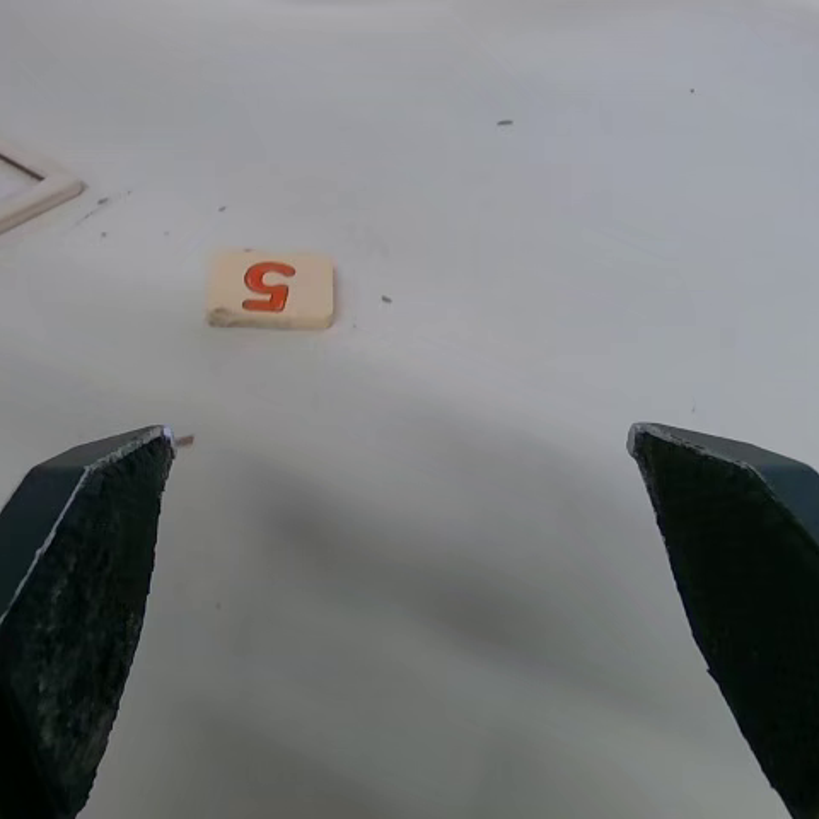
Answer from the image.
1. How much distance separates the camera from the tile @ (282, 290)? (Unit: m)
roughly 0.185m
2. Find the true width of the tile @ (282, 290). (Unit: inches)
roughly 1.4in
